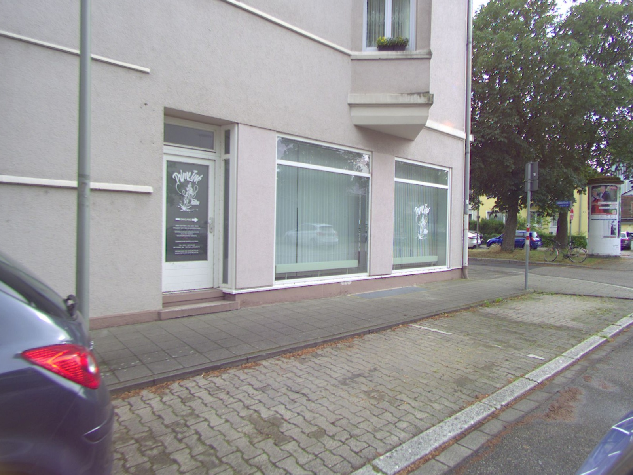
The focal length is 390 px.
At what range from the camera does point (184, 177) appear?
20.3ft

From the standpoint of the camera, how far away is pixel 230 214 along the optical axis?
6.44 meters

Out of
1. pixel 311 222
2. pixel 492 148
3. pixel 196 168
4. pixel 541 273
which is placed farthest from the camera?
pixel 492 148

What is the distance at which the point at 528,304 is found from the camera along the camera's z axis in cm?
773

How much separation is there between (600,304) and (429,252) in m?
3.91

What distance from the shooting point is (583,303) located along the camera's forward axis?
8.03m

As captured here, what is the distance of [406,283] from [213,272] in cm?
482

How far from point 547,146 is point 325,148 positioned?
18.0 metres

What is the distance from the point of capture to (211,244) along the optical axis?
6543mm

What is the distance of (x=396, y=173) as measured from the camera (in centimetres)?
970

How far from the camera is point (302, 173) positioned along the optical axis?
7740 mm

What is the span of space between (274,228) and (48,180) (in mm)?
3412

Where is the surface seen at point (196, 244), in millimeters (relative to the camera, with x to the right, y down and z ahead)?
(-1983, 109, 6468)

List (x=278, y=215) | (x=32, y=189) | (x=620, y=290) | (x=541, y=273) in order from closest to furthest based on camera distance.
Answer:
(x=32, y=189) → (x=278, y=215) → (x=620, y=290) → (x=541, y=273)

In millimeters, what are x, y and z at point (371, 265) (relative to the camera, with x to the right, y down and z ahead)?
(1209, 592, 8667)

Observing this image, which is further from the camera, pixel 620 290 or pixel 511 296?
pixel 620 290

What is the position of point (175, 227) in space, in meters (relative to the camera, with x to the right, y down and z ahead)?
(-2.22, -0.16, 6.14)

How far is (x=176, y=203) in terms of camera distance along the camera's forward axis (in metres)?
6.13

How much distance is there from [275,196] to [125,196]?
2.65 metres

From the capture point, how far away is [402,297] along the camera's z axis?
7953mm

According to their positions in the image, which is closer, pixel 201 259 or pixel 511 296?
pixel 201 259

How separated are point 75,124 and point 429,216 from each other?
8497 mm

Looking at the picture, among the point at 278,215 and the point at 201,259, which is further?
the point at 278,215
